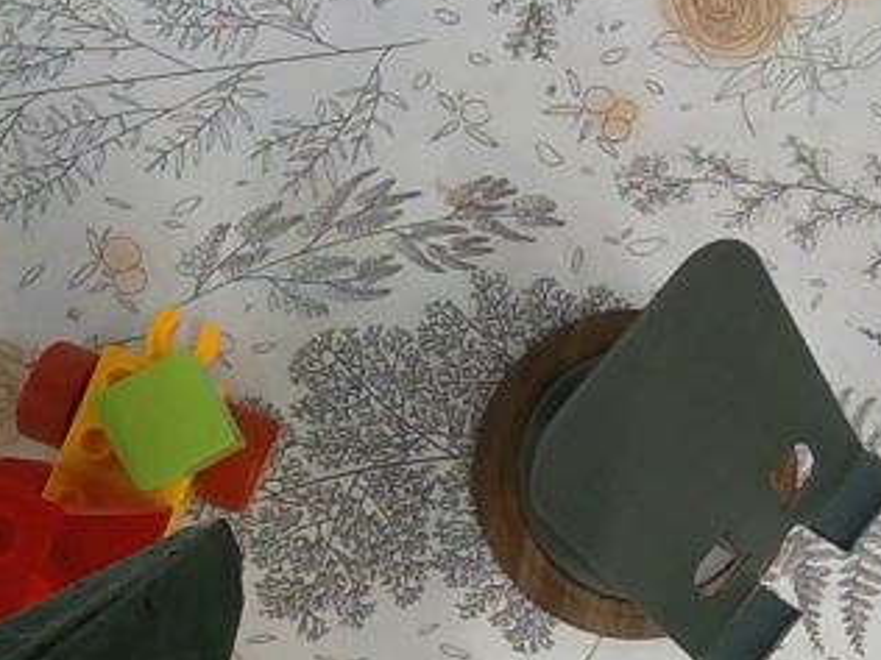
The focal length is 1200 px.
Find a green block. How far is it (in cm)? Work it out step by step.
Position in the image: (163, 413)
Endpoints: (116, 448), (219, 393)
Span in the image = √((219 − 116)² + (448 − 393)²) = 117 px
Actual span ≈ 2.6 cm
Distance = focal length × actual span / span in the image = 1200 × 2.6 / 117 = 26.7 cm
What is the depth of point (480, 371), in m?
0.342
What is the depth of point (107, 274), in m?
0.326
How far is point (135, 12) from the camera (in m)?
0.332
